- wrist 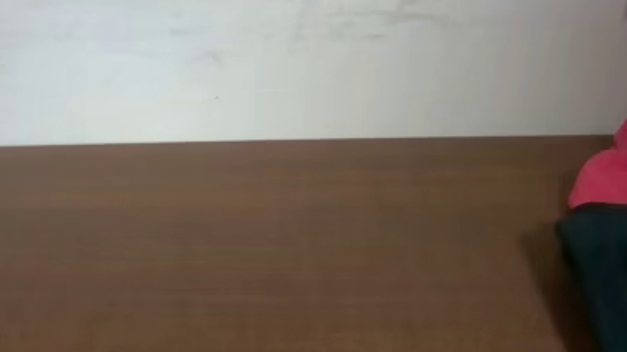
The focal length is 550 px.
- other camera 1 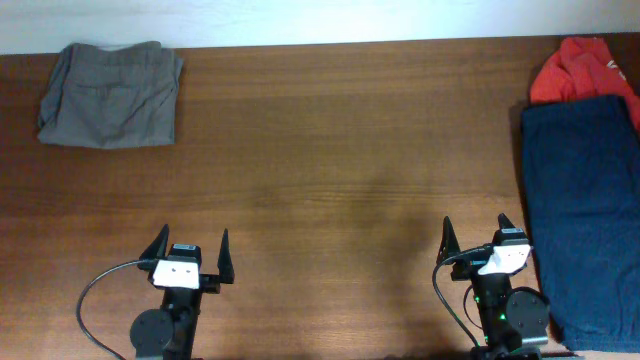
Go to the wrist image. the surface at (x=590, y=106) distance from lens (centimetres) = 63
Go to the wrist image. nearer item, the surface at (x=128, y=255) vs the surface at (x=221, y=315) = surface at (x=221, y=315)
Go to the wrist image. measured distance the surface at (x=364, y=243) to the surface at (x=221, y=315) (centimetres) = 14
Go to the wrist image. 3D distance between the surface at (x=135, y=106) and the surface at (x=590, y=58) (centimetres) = 49
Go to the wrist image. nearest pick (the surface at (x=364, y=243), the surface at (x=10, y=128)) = surface at (x=364, y=243)
